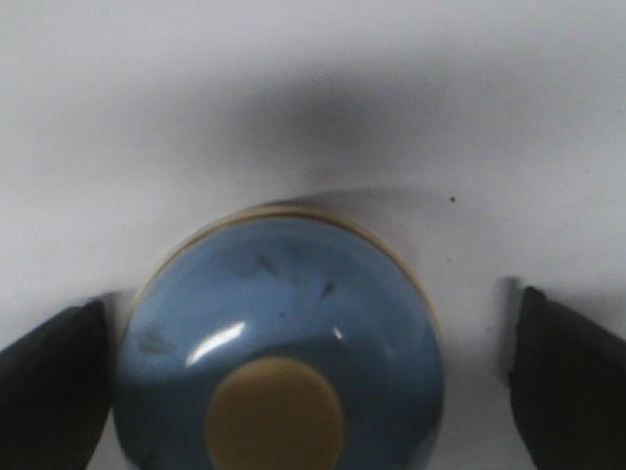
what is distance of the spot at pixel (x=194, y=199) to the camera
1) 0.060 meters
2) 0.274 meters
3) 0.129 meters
3
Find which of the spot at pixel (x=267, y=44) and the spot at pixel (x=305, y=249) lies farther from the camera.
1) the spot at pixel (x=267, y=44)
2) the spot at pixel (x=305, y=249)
1
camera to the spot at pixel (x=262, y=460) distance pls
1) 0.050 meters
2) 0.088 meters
2
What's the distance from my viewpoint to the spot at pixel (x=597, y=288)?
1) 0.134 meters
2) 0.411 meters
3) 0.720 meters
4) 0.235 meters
1
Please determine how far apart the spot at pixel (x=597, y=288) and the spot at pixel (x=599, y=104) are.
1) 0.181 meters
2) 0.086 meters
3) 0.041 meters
3
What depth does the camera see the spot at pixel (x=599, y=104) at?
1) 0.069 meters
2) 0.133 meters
2
